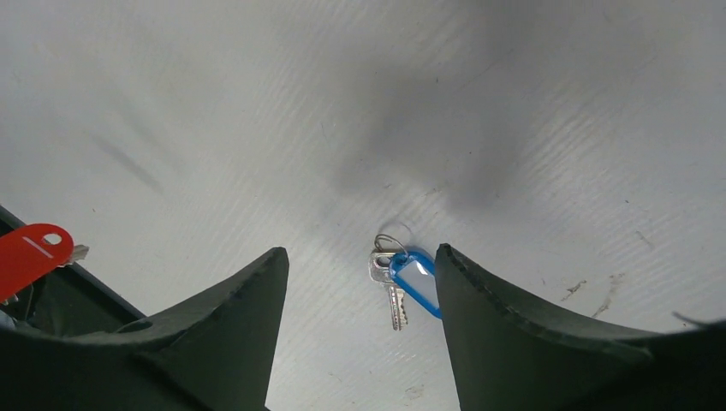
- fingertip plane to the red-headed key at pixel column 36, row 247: 0.009 metres
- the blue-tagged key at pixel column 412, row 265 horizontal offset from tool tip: 0.026 metres right
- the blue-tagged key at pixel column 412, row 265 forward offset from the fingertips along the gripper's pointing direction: 0.016 metres
